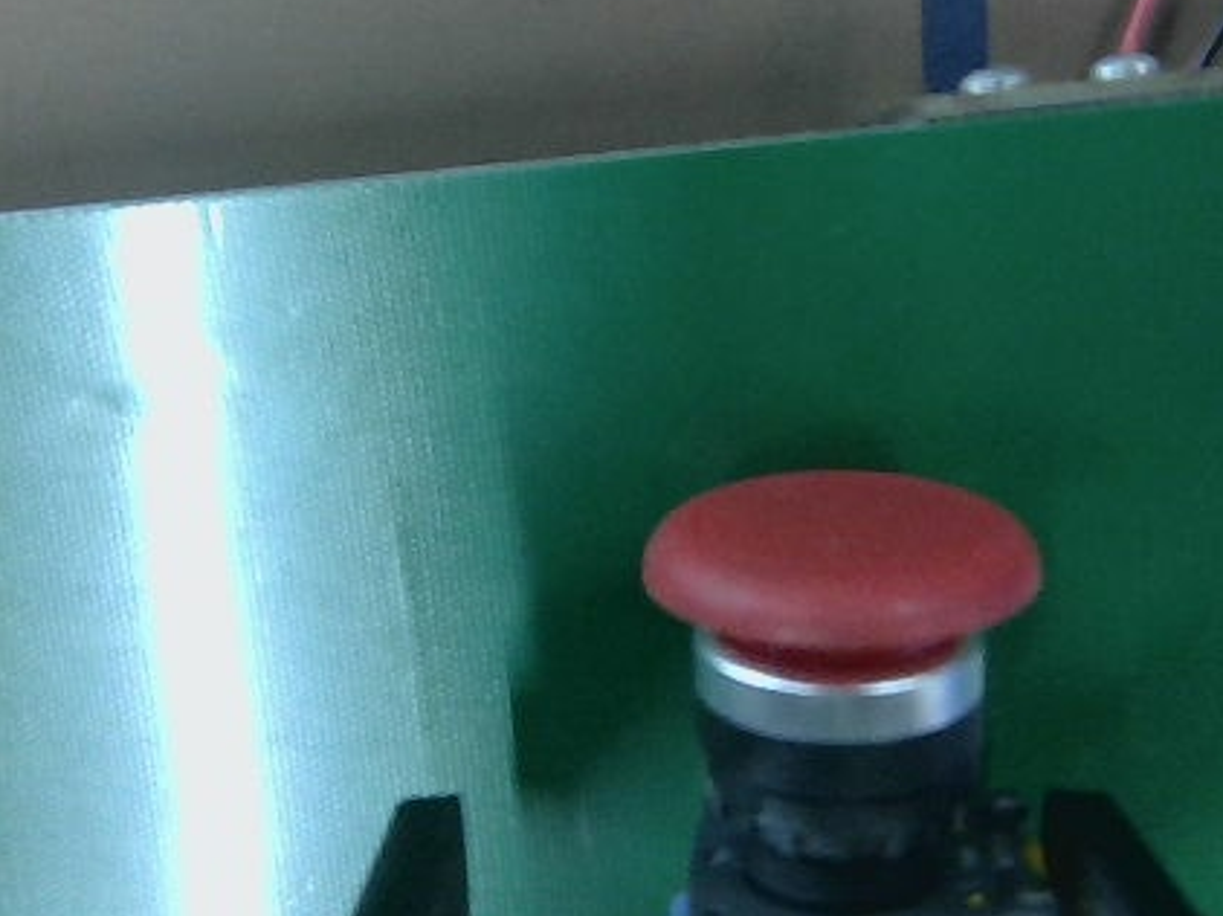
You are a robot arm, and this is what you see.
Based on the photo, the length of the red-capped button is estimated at 4.0cm.
